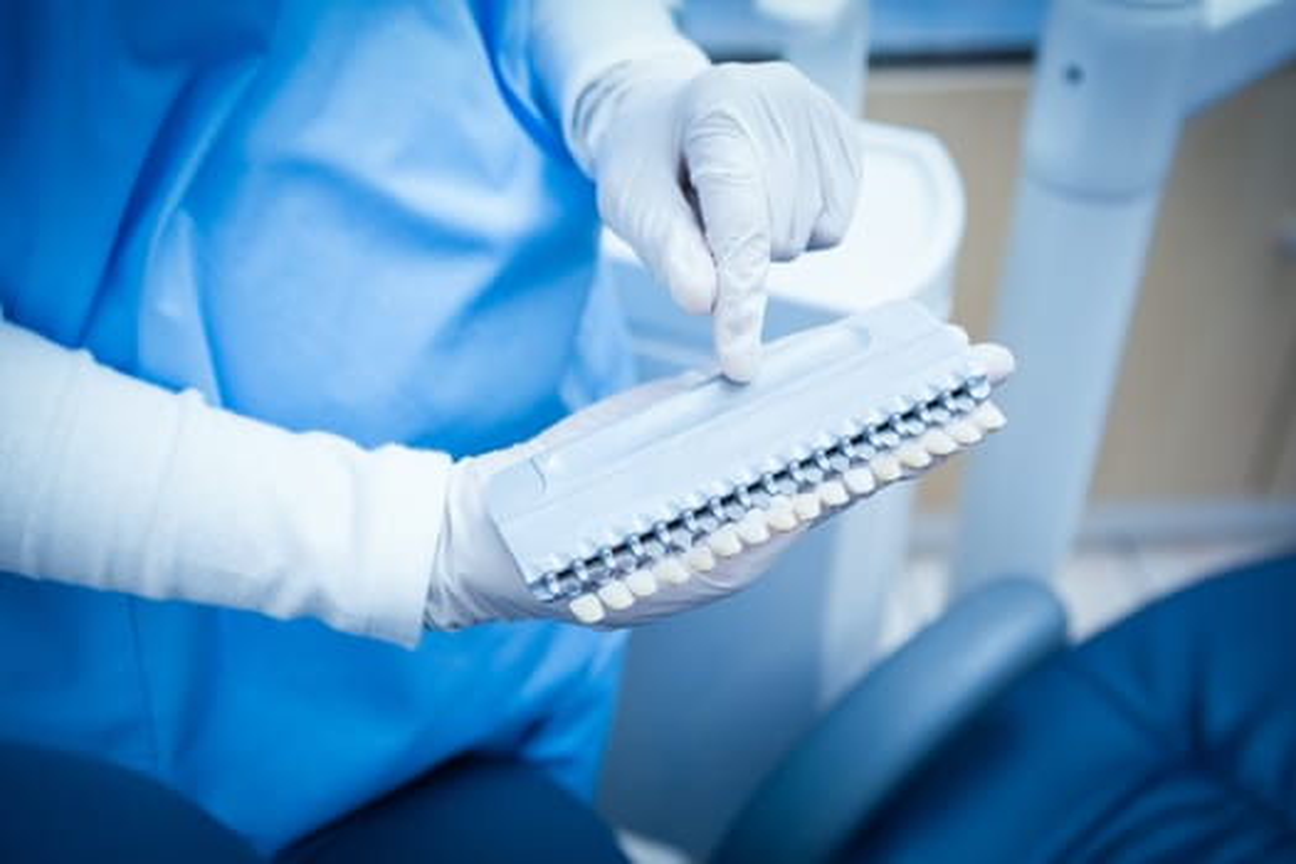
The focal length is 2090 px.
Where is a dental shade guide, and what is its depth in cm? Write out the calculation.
Location: (744, 455)
Edges: (517, 554), (1005, 351)
Span in the image = sqrt((1005 - 517)**2 + (554 - 351)**2) = 529 px
True span ~ 19.4 cm
Depth = focal length * true span / span in the image = 2090 * 19.4 / 529 = 76.6 cm
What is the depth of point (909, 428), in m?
0.777
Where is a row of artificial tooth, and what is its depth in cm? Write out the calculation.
Location: (786, 512)
Edges: (573, 610), (998, 413)
Span in the image = sqrt((998 - 573)**2 + (610 - 413)**2) = 468 px
True span ~ 17.1 cm
Depth = focal length * true span / span in the image = 2090 * 17.1 / 468 = 76.4 cm
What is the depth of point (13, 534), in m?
0.761
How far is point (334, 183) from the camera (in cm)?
83.9
